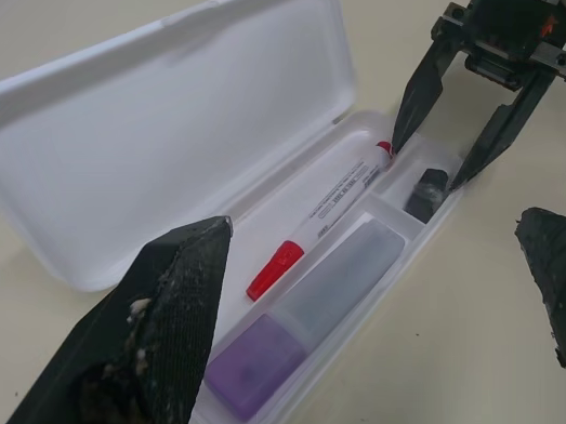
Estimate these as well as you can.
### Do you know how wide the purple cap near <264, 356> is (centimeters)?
Just about 3.8 cm.

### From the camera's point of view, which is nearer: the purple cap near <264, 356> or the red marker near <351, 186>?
That would be the purple cap.

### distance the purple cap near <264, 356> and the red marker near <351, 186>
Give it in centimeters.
~10.9 cm

